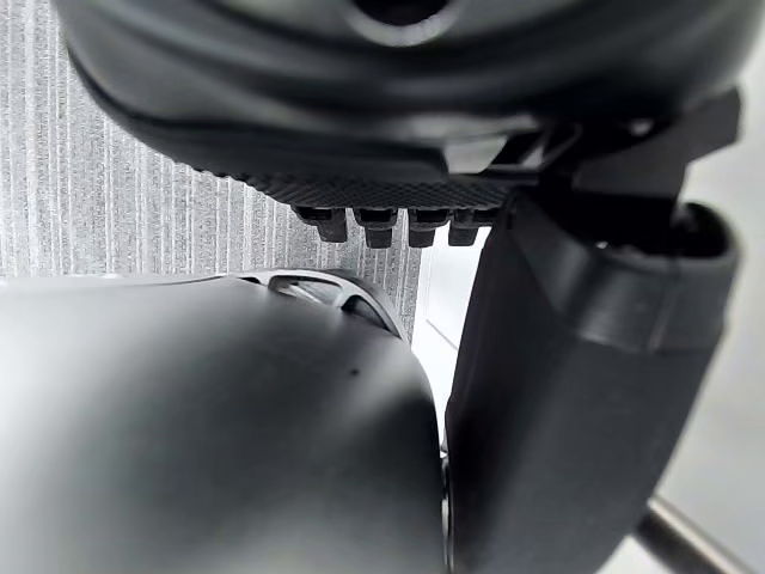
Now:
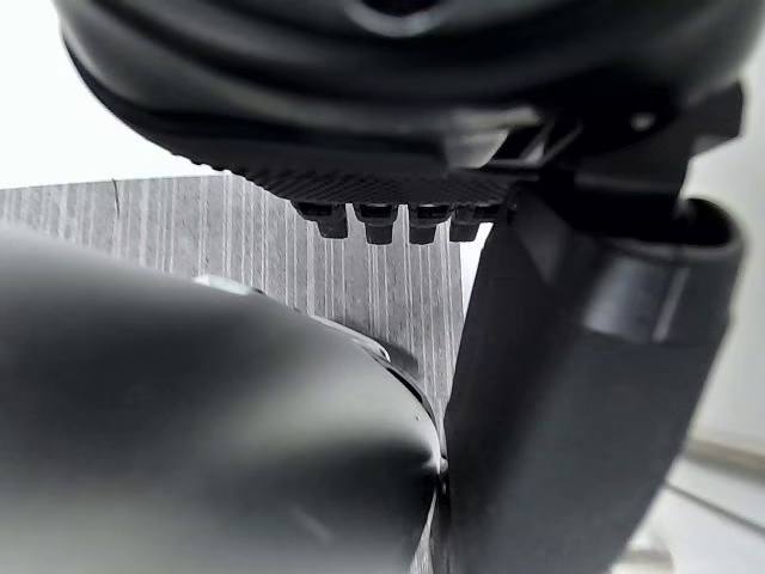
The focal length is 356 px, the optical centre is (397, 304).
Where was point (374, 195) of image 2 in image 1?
on the gripper
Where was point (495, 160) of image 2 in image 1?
on the gripper
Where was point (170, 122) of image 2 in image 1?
on the gripper
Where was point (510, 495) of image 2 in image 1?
on the gripper
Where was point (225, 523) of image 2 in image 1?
out of view
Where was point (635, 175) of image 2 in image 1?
on the gripper
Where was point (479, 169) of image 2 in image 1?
on the gripper
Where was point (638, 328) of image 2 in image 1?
on the gripper
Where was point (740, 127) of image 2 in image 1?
on the gripper
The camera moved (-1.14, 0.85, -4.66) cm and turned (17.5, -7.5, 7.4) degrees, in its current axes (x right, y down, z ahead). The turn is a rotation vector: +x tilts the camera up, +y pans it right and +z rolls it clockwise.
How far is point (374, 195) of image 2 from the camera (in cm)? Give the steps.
Match in image 1: it moves with the camera, so can't triangulate
Depth by eye ≈ 7.7 cm
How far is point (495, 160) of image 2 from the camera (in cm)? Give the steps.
Match in image 1: it moves with the camera, so can't triangulate
Depth by eye ≈ 5.5 cm
